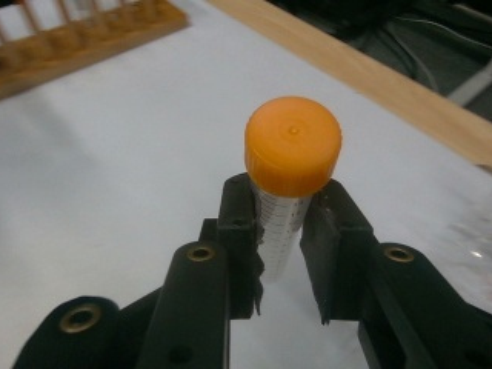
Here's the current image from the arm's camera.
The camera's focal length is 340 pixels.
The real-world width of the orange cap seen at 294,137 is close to 0.6 in.
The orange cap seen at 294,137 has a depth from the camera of 2.3 in.
